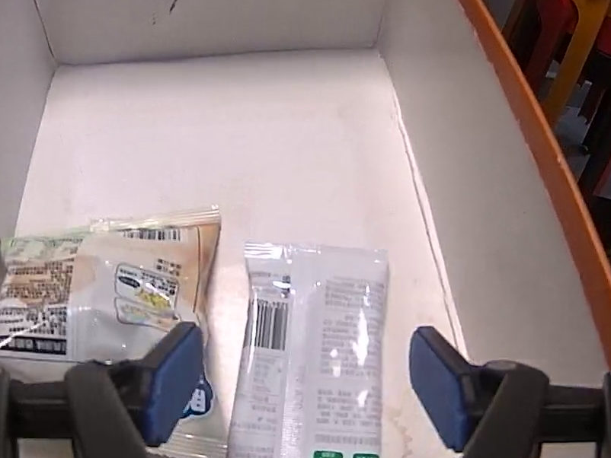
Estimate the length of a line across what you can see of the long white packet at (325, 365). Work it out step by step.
Real span ≈ 5.7 cm
Edge pixels: (240, 362), (381, 367)
Apparent span = √((381 − 240)² + (367 − 362)²) = 141 px
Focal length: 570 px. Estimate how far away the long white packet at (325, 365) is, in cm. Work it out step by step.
Distance from the camera = focal length × real span / apparent span = 570 × 5.7 / 141 = 23.0 cm
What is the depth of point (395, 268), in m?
0.266
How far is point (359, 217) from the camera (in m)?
0.282
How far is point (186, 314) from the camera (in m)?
0.220
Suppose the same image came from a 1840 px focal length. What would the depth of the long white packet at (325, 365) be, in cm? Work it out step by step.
Distance from the camera = focal length × real span / apparent span = 1840 × 5.7 / 141 = 74.4 cm
